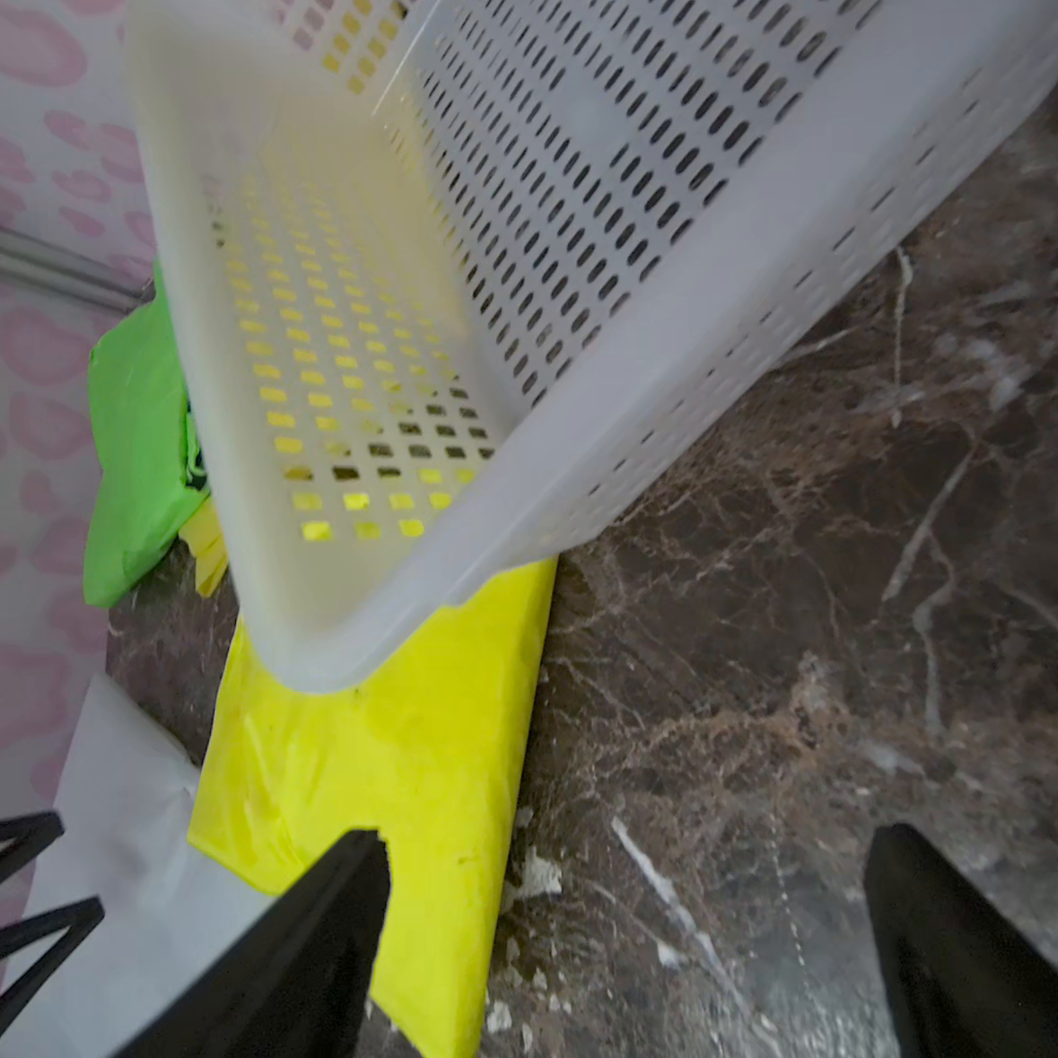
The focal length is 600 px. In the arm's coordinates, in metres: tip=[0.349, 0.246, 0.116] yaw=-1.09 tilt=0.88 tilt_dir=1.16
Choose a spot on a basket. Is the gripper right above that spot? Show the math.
Basket: pixel (514, 207)
Going straight down, the gripper lands at: (834, 764)
Offset right in the picture ≈ -0.125 m
Offset up in the picture ≈ 0.211 m
Picture right, in the arm's axes = (cos(yaw), sin(yaw)) = (cos(-1.09), sin(-1.09)) = (0.462, -0.887)
Picture up, in the arm's axes = (-sin(yaw), cos(yaw)) = (0.887, 0.462)
Move = offset right × picture right + offset up × picture up = -0.125 × (0.462, -0.887) + 0.211 × (0.887, 0.462) = (0.129, 0.208) m
New position = tip + move = (0.349, 0.246) + (0.129, 0.208) = (0.478, 0.454) m
Distance to move = √(0.129² + 0.208²) = 0.245 m
Lined up (within 0.02 m)? 0.245 ≥ 0.02, so no
